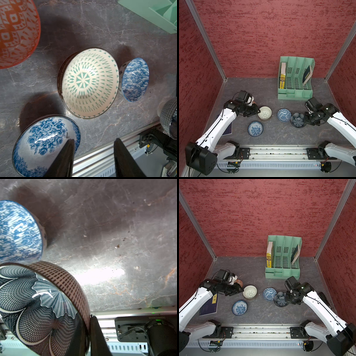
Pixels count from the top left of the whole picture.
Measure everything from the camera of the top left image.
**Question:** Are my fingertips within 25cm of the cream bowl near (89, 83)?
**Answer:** Yes

